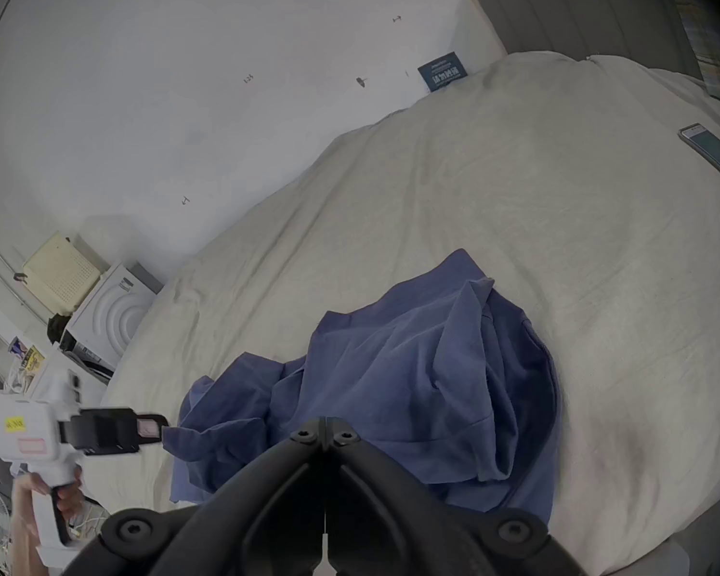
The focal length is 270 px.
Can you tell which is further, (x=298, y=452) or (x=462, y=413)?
(x=462, y=413)

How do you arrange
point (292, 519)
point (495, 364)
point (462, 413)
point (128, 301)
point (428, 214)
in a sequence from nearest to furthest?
1. point (292, 519)
2. point (462, 413)
3. point (495, 364)
4. point (428, 214)
5. point (128, 301)

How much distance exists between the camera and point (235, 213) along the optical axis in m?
1.210

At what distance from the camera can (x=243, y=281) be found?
1.735ft

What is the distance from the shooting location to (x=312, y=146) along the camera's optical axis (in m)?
1.035

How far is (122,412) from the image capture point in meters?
0.187

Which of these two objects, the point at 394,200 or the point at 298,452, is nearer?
the point at 298,452

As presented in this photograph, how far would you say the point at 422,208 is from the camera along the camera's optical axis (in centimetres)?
34.8

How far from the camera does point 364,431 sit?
0.150m

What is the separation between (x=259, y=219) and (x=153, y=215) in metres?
0.866

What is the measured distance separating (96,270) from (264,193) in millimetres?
1275

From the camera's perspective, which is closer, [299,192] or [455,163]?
[455,163]

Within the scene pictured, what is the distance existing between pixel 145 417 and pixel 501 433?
0.316 meters

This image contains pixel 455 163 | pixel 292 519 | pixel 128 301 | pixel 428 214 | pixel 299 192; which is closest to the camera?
pixel 292 519

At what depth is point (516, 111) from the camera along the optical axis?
37.3 cm

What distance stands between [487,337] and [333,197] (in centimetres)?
48.6

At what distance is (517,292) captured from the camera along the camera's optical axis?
0.660 feet

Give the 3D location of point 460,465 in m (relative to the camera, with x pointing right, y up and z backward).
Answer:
(0.051, -0.083, -0.108)

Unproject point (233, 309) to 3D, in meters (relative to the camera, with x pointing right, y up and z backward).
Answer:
(-0.237, -0.039, -0.475)

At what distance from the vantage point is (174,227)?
4.034 ft

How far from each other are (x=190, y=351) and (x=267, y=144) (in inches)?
36.29

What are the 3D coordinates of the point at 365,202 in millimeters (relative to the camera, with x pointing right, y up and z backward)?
(11, 147, -457)

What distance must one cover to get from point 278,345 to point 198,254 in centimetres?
110.5
